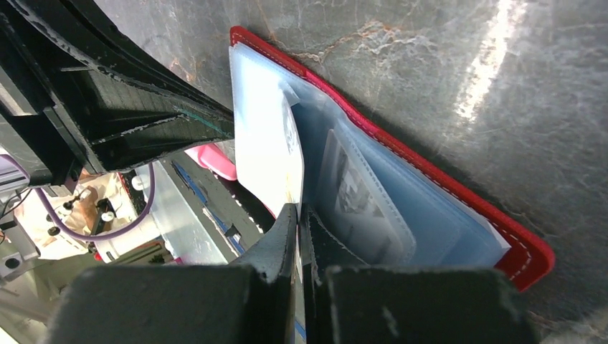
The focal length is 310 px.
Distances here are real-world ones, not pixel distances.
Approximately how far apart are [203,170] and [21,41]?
0.194 metres

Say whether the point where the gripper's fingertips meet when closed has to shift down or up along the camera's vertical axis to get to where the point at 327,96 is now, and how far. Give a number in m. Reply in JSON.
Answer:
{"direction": "up", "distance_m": 0.047}

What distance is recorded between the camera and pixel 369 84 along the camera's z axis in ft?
0.343

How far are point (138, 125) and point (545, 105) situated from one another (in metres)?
0.174

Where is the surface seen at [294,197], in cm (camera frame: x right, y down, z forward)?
(-0.4, 1.1, 13.9)

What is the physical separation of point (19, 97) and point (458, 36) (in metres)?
0.159

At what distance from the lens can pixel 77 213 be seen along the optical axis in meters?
1.292

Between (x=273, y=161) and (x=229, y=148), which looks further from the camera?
(x=229, y=148)

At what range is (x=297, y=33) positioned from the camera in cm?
12.5

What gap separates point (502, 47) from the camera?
0.230ft

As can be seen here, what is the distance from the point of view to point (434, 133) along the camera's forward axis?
0.092m

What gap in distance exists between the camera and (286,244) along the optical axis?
0.303 feet

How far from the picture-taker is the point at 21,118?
5.27 inches

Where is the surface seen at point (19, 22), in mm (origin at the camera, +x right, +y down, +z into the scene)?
(-108, -58, 118)

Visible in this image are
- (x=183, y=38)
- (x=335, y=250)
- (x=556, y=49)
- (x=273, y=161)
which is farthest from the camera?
(x=183, y=38)

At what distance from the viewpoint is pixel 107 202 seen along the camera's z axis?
52.19 inches

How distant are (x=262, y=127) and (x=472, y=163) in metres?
0.102

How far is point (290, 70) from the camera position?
13.5cm

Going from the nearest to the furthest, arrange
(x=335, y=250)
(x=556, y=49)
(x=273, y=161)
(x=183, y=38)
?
(x=556, y=49) < (x=335, y=250) < (x=273, y=161) < (x=183, y=38)

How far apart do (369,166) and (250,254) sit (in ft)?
0.165

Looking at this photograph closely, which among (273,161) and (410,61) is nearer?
(410,61)

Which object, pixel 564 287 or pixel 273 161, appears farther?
pixel 273 161

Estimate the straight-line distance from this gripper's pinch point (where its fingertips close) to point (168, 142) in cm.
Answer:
9.4

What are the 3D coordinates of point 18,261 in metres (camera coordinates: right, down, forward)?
(-0.703, 0.218, 0.760)

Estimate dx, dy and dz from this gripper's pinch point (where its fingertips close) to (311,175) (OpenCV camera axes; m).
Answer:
(0.005, -0.016, -0.007)

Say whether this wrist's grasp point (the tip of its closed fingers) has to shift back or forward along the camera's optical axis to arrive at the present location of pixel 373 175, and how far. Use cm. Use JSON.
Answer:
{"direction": "back", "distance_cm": 4.2}

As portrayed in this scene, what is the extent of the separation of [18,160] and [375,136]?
161 millimetres
